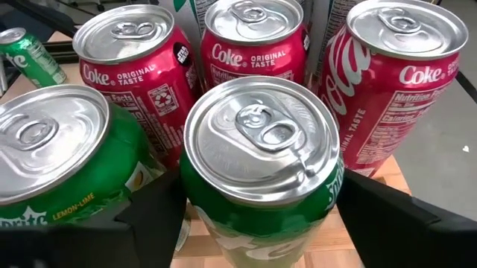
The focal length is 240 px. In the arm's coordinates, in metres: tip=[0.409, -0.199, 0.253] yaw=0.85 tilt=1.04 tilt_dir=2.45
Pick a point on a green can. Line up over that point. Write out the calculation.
Green can: pixel (260, 171)
Going straight down, the gripper lands at: (266, 175)
Error right in the picture ≈ -0.004 m
Error up in the picture ≈ -0.015 m
Picture right, in the arm's axes = (cos(yaw), sin(yaw)) = (cos(0.85), sin(0.85)) = (0.660, 0.751)
Picture up, in the arm's axes = (-sin(yaw), cos(yaw)) = (-0.751, 0.660)
Move = error right × picture right + error up × picture up = -0.004 × (0.660, 0.751) + (-0.015) × (-0.751, 0.660) = (0.009, -0.013) m
New position = tip + move = (0.409, -0.199) + (0.009, -0.013) = (0.418, -0.212) m
Distance to move = √(0.009² + (-0.013)²) = 0.016 m
Already lined up (within 0.02 m)? 0.016 < 0.02, so yes
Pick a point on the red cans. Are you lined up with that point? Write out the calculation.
Red cans: pixel (134, 74)
Going straight down, the gripper lands at: (266, 175)
Error right in the picture ≈ -0.064 m
Error up in the picture ≈ 0.045 m
Picture right, in the arm's axes = (cos(yaw), sin(yaw)) = (cos(0.85), sin(0.85)) = (0.660, 0.751)
Picture up, in the arm's axes = (-sin(yaw), cos(yaw)) = (-0.751, 0.660)
Move = error right × picture right + error up × picture up = -0.064 × (0.660, 0.751) + 0.045 × (-0.751, 0.660) = (-0.076, -0.018) m
New position = tip + move = (0.409, -0.199) + (-0.076, -0.018) = (0.333, -0.217) m
Distance to move = √((-0.076)² + (-0.018)²) = 0.078 m
Lined up (within 0.02 m)? 0.078 ≥ 0.02, so no
